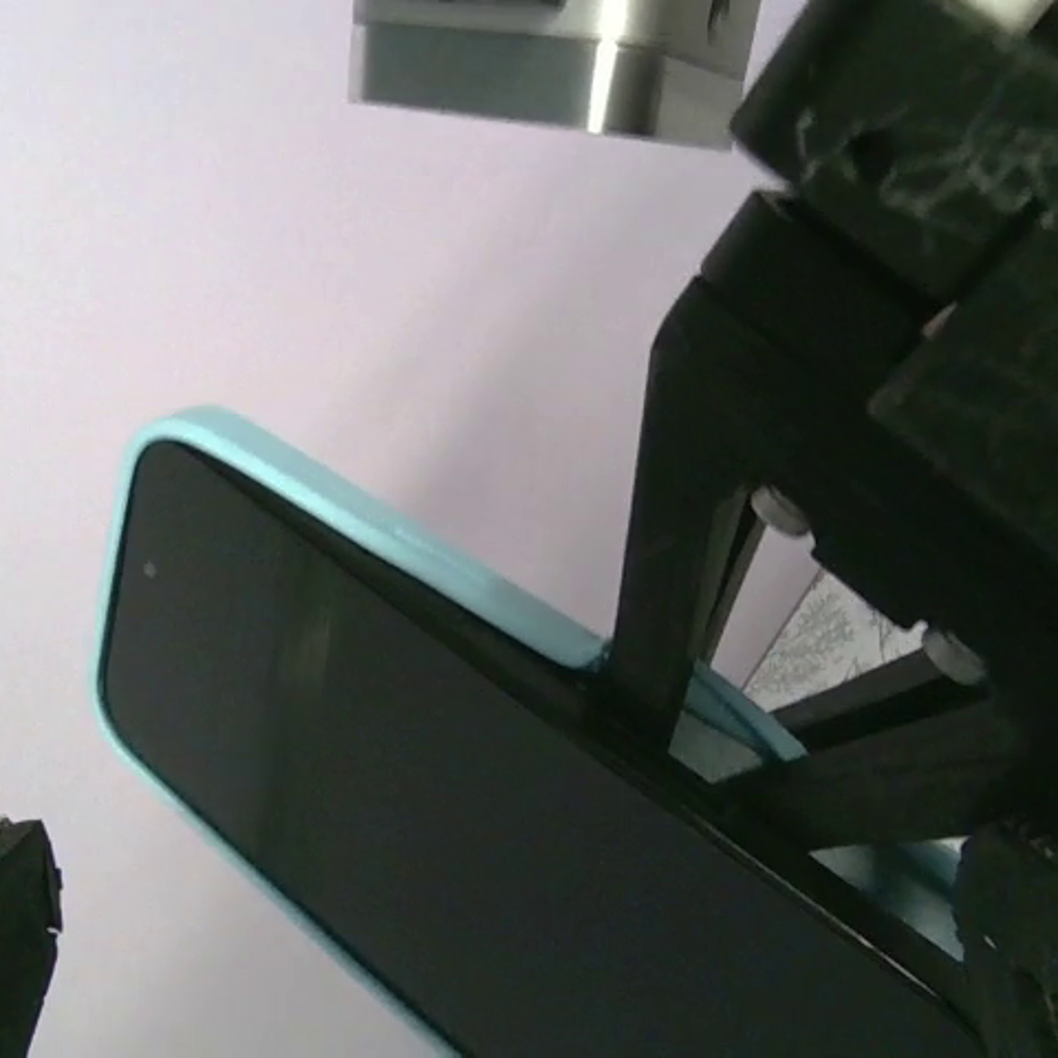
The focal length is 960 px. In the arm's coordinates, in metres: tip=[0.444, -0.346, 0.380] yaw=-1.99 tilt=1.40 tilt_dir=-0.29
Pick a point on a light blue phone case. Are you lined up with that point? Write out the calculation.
Light blue phone case: pixel (900, 876)
Going straight down, the gripper lands at: (733, 1034)
Offset right in the picture ~ 0.025 m
Offset up in the picture ~ 0.012 m
Picture right, in the arm's axes = (cos(yaw), sin(yaw)) = (cos(-1.99), sin(-1.99)) = (-0.407, -0.913)
Picture up, in the arm's axes = (-sin(yaw), cos(yaw)) = (0.913, -0.407)
Move = offset right * picture right + offset up * picture up = 0.025 * (-0.407, -0.913) + 0.012 * (0.913, -0.407) = (0.001, -0.028) m
New position = tip + move = (0.444, -0.346) + (0.001, -0.028) = (0.445, -0.374) m
Distance to move = sqrt(0.001**2 + (-0.028)**2) = 0.028 m
Lined up (within 0.02 m)? 0.028 >= 0.02, so no
